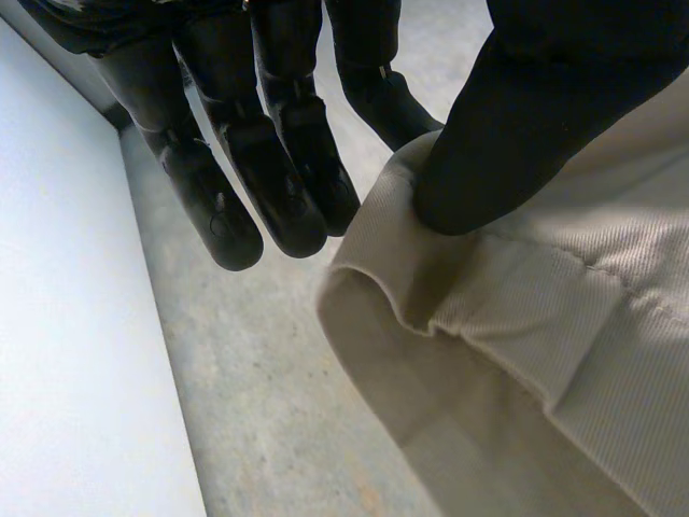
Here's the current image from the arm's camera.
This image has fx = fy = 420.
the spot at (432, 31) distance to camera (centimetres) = 111.4
